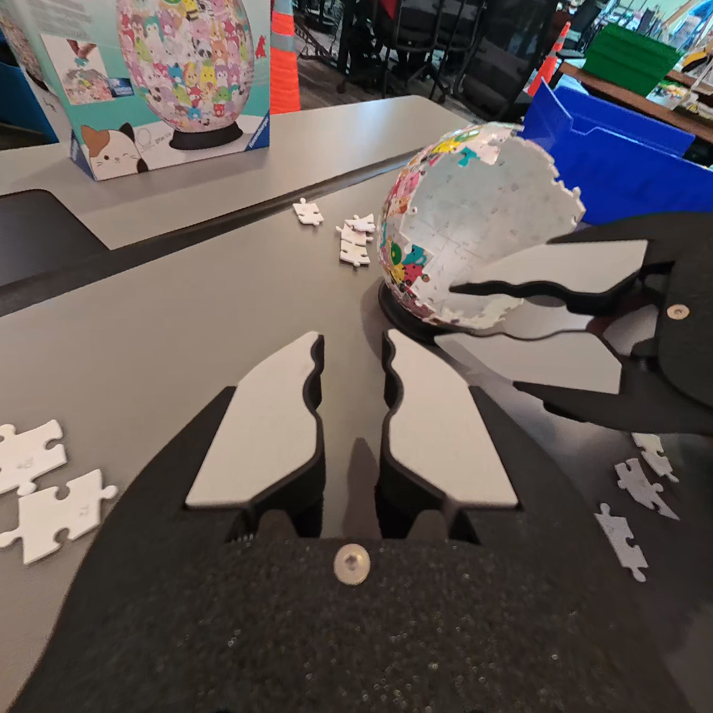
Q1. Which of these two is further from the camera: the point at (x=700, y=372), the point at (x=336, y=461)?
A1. the point at (x=336, y=461)

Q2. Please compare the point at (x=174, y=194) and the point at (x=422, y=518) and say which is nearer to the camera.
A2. the point at (x=422, y=518)

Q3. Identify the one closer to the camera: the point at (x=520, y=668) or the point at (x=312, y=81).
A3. the point at (x=520, y=668)

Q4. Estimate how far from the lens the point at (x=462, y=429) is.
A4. 7.9 cm

